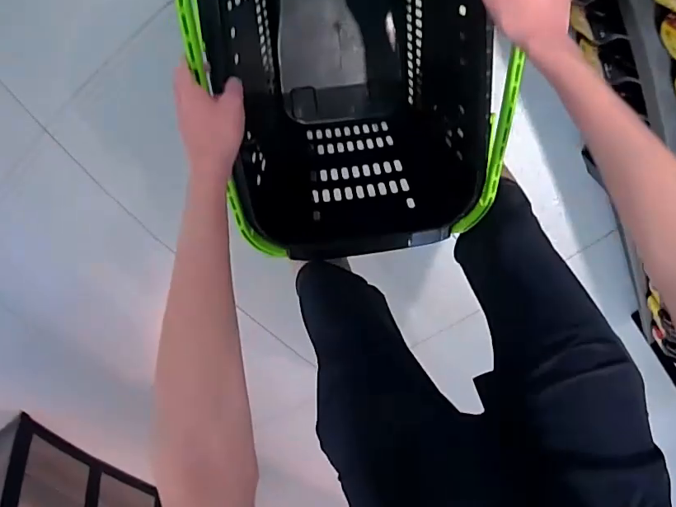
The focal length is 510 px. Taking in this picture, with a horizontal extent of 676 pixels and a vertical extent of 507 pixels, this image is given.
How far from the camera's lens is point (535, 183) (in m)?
1.260

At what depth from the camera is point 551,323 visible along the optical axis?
522 millimetres

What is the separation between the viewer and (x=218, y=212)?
40.8 centimetres

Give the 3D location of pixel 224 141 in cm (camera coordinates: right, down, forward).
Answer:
(-10.2, -9.8, 43.4)

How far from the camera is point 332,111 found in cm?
100.5

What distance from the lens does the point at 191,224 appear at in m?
0.390

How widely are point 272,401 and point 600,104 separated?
2.174 meters

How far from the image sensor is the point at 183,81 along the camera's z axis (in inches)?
18.60

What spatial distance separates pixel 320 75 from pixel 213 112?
570mm

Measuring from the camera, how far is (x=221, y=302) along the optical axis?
1.230ft

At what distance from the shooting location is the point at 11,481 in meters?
1.466

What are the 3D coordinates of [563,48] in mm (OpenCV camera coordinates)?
(172, -161, 342)

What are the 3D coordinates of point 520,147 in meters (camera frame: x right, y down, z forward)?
(0.460, -0.271, 1.208)

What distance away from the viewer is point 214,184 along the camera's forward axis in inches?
16.22
